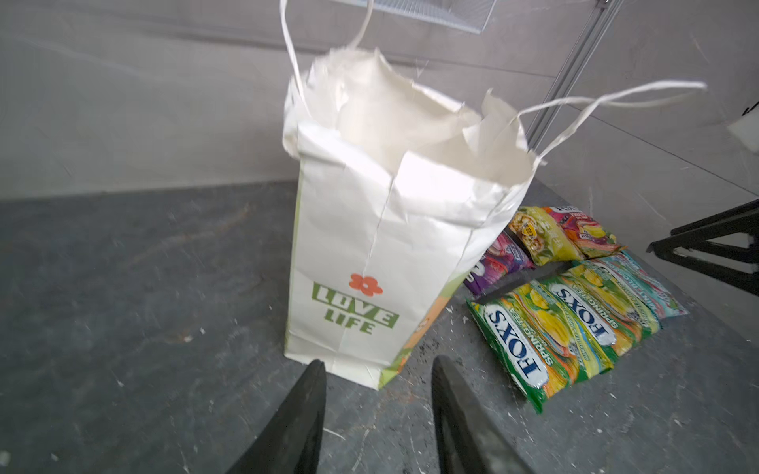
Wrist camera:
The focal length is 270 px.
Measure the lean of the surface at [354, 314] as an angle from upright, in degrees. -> 0 degrees
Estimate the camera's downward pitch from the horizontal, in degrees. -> 43 degrees
